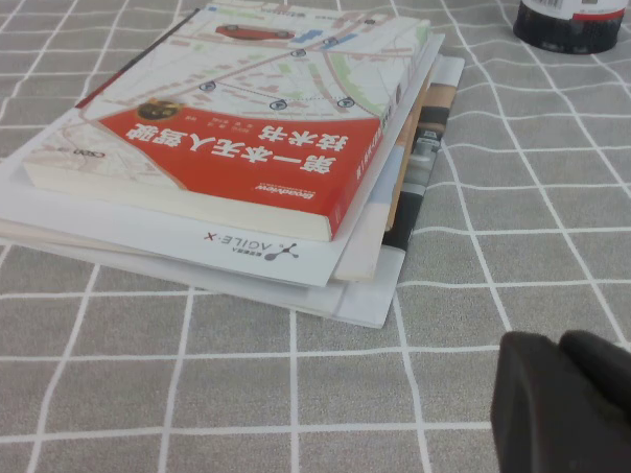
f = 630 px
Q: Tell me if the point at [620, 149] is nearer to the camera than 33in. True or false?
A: True.
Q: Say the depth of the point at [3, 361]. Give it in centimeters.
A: 26.6cm.
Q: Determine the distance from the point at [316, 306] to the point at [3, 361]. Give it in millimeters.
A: 134mm.
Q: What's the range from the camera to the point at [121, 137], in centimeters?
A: 34.0cm.
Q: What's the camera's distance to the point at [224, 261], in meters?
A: 0.279m.
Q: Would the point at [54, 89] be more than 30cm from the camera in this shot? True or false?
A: True.
